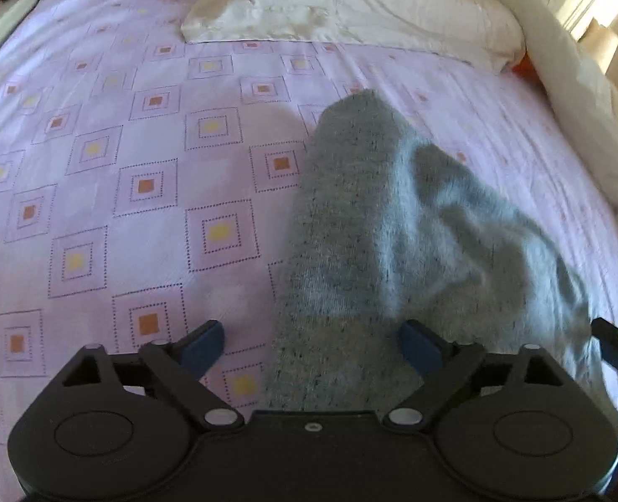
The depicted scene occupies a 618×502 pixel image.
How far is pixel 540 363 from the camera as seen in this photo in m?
0.070

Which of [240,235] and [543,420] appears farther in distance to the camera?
[240,235]

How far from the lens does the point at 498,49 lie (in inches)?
15.07

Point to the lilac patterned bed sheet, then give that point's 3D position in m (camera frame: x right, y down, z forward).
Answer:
[143,167], at (-0.096, -0.048, 0.156)

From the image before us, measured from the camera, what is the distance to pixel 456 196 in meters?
0.185

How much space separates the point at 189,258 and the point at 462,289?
14.2cm

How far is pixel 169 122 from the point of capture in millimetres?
175

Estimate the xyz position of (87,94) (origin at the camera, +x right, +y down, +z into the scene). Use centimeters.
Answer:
(-17.3, -12.1, 17.1)

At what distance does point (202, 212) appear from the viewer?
0.154 metres

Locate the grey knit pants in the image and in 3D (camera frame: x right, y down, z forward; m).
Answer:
[378,239], at (0.032, -0.006, 0.142)

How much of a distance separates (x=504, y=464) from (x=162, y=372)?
8.4 cm

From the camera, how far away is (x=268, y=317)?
0.139 meters

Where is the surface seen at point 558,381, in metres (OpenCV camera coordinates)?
(0.071, 0.037, 0.060)

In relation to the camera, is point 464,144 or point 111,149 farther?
point 464,144

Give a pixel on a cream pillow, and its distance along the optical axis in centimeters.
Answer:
(353, 12), 28.9 centimeters

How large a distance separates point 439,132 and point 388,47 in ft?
0.494

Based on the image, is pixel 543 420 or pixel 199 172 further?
pixel 199 172

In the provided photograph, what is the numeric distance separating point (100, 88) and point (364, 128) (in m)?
0.205

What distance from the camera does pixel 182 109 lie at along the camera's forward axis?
183 mm

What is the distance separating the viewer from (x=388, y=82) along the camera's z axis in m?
0.259
